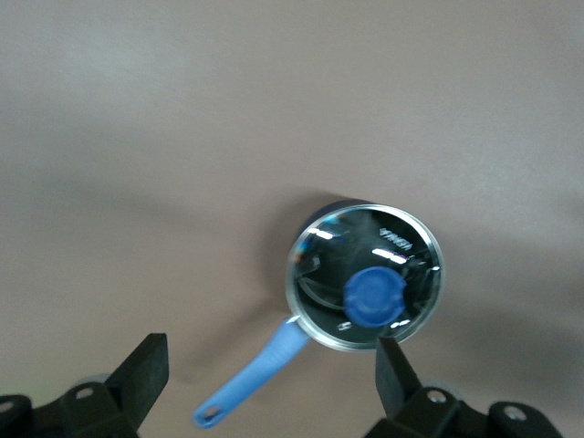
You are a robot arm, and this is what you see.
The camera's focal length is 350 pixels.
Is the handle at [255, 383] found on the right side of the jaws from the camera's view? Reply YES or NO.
NO
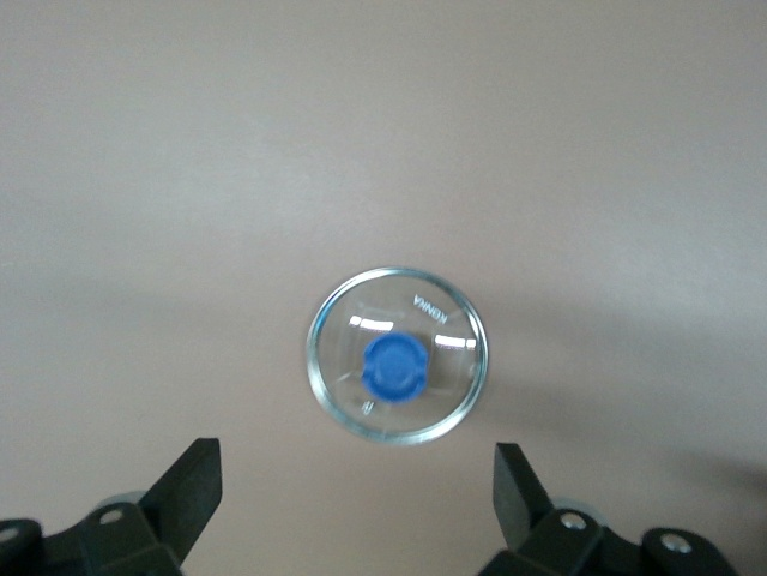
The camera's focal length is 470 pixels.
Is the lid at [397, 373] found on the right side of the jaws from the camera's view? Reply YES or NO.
YES
